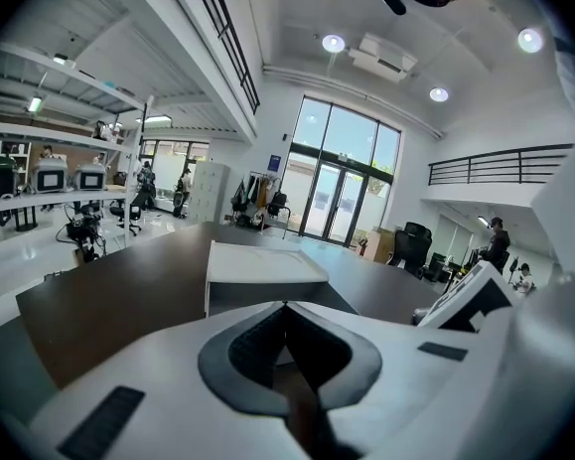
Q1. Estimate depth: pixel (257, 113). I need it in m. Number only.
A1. 3.93

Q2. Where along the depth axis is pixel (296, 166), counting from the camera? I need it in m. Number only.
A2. 4.56

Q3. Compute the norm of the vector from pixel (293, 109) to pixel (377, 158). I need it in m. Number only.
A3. 3.22

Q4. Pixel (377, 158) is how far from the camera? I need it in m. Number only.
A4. 4.39

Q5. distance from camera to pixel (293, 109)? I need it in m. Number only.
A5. 3.93

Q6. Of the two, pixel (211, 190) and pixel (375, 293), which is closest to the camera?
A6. pixel (375, 293)

